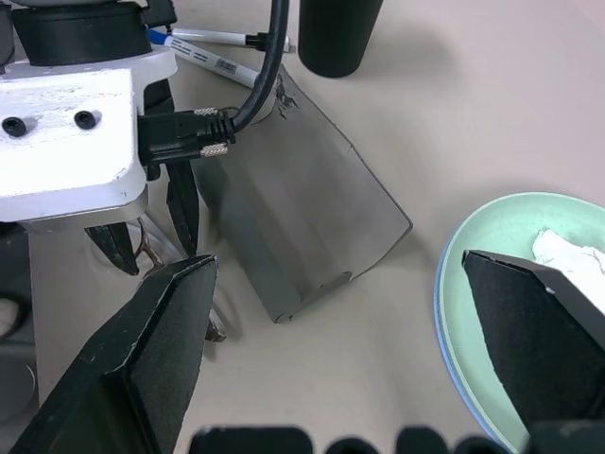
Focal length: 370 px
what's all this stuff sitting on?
a plain, light-coloured tabletop

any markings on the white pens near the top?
Yes, there's dark printed text on the barrel of at least one.

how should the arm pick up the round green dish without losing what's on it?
grip the rim, keep it level

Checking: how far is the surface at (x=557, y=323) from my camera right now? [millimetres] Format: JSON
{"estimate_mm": 67}

